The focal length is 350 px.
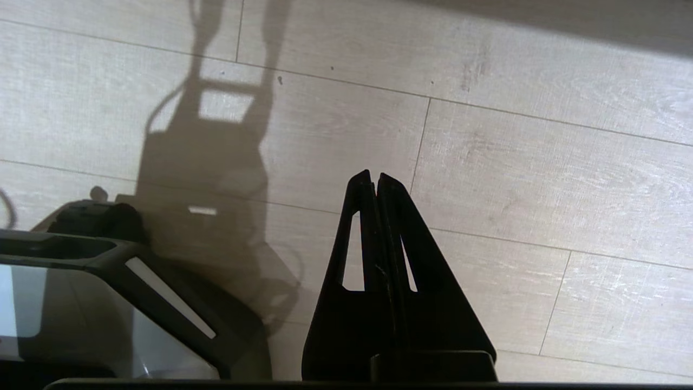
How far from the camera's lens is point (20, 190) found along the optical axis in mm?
528

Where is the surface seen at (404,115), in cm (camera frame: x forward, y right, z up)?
(52.3, 8.6, 11.8)

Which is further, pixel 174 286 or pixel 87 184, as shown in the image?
pixel 87 184

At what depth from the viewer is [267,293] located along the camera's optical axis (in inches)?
22.50

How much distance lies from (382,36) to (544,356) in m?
0.606

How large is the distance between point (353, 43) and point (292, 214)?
0.271 meters

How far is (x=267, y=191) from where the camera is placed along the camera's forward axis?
0.540 metres

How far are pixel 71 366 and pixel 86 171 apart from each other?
0.318m

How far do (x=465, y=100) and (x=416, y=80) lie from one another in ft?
0.266

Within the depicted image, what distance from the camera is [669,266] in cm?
58.4

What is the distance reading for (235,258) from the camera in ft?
1.832

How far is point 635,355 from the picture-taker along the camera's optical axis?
616mm

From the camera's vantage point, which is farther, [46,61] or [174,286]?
[46,61]

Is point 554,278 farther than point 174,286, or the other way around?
point 554,278

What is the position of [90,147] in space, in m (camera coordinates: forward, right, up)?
(0.519, -0.385, 0.070)

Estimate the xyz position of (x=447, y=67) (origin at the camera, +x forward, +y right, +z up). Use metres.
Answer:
(0.512, 0.148, 0.186)

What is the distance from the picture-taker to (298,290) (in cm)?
57.2

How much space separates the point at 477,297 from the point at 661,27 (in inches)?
19.27

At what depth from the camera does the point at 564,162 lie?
543 millimetres

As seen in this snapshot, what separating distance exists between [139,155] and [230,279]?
23.6 cm

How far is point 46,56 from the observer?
1.620ft
